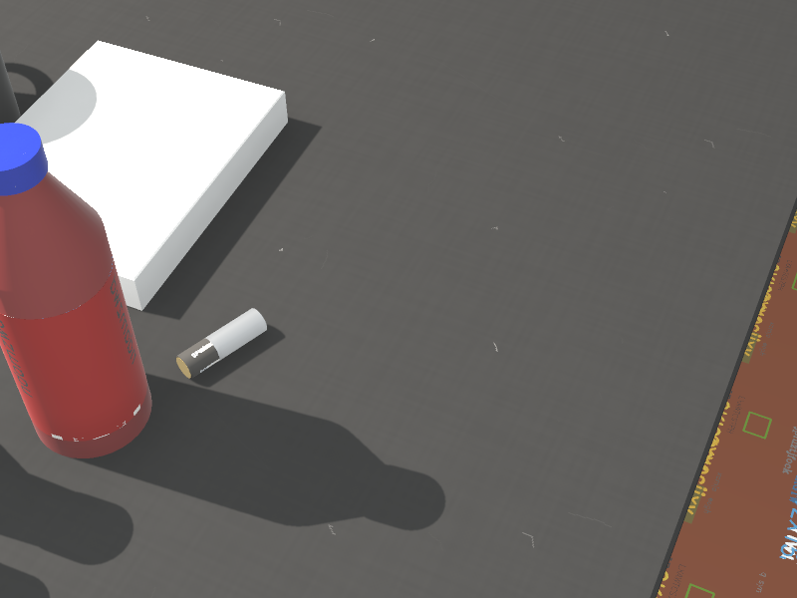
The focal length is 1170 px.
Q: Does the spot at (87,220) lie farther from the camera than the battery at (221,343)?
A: no
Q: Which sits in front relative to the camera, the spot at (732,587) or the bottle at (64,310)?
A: bottle at (64,310)
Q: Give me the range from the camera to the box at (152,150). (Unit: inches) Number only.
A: 27.5
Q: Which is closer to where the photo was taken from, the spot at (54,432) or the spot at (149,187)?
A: spot at (54,432)
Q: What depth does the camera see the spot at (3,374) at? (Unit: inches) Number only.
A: 24.4
